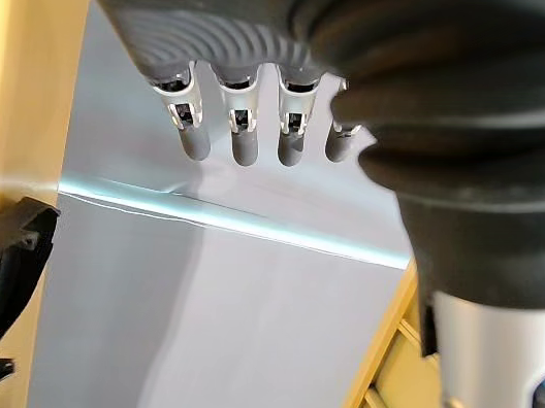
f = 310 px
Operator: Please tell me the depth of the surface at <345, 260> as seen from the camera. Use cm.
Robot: 90.1
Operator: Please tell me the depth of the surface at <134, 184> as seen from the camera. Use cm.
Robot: 71.7
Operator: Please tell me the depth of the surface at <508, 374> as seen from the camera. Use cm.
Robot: 4.6
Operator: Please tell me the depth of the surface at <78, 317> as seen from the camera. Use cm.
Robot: 76.6
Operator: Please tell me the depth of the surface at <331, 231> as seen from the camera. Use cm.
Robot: 86.5
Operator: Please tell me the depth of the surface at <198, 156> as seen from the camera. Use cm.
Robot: 19.7
